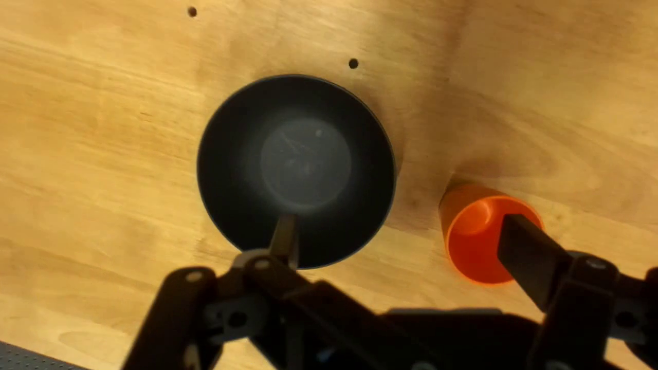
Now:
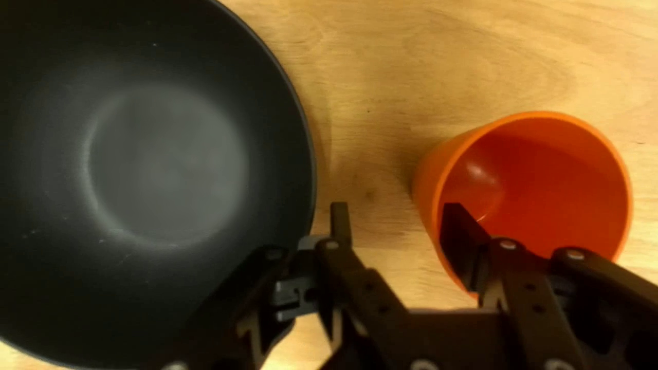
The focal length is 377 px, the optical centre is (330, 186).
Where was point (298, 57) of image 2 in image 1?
[394, 117]
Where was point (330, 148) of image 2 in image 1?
[399, 173]
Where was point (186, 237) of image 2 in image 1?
[305, 202]
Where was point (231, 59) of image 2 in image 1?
[361, 122]
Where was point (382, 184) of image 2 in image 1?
[424, 199]
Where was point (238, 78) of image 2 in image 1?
[361, 130]
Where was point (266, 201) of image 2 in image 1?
[356, 194]
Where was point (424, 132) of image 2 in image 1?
[456, 175]
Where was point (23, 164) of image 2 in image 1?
[236, 148]
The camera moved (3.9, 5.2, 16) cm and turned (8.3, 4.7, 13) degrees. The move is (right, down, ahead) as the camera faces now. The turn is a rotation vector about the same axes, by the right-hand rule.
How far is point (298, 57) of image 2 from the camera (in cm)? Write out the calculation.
Same point in image 1: (394, 117)
Lens distortion: small
Without the rotation = (394, 117) rotated by (-8.3, -4.7, -13) degrees = (351, 164)
Disparity in y = 164 - 57 = 107 px
Pixels from centre = 164 - 186 = -22 px
Depth = (focal length * move down - pixels from centre * move ahead) / disparity = (377 * 5.2 - (-22) * 16) / 107 = (1960.4 - (-352)) / 107 = 2312.4 / 107 = 21.6 cm
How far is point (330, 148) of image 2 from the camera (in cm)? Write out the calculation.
Same point in image 1: (399, 173)
Lens distortion: small
Without the rotation = (399, 173) rotated by (-8.3, -4.7, -13) degrees = (369, 216)
Disparity in y = 216 - 148 = 68 px
Pixels from centre = 216 - 186 = 30 px
Depth = (focal length * move down - pixels from centre * move ahead) / disparity = (377 * 5.2 - 30 * 16) / 68 = (1960.4 - 480) / 68 = 1480.4 / 68 = 21.8 cm
